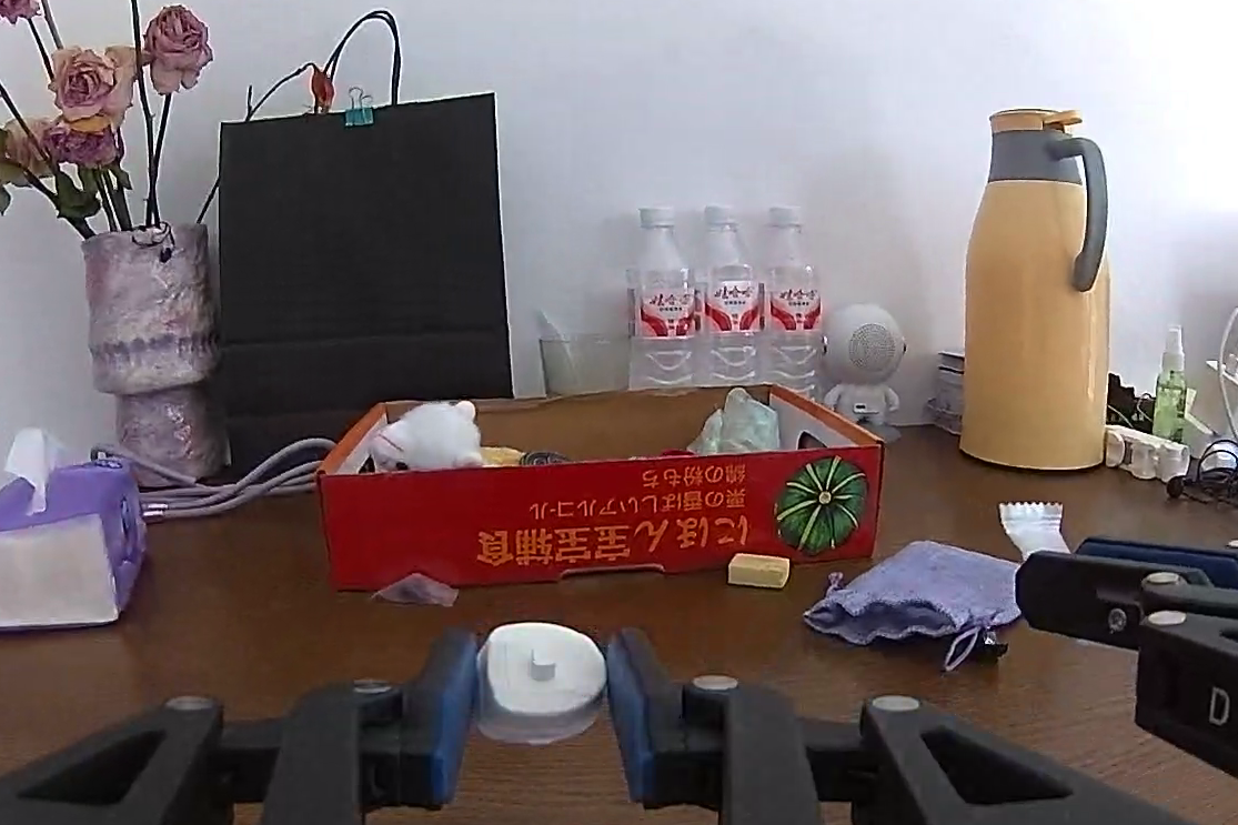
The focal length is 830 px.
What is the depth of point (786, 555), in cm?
46.5
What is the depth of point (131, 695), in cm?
34.0
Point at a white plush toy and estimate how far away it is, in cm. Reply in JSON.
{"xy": [439, 435], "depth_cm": 44.5}
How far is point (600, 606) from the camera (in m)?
0.430
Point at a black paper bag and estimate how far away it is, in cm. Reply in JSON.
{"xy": [359, 240], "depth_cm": 67.0}
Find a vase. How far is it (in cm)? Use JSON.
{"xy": [155, 340], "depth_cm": 67.1}
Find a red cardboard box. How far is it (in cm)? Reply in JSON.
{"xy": [624, 505], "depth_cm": 45.3}
